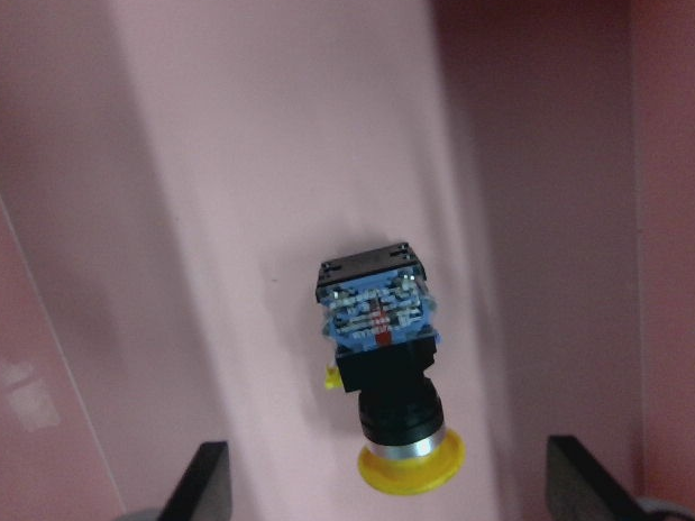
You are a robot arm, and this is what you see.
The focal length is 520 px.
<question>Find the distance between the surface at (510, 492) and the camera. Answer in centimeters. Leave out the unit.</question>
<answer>21.0</answer>
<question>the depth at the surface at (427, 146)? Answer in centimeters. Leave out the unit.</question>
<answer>17.3</answer>
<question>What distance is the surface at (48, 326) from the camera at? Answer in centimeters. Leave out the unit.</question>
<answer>19.1</answer>
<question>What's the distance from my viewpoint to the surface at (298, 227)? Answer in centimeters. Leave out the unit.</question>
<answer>18.1</answer>
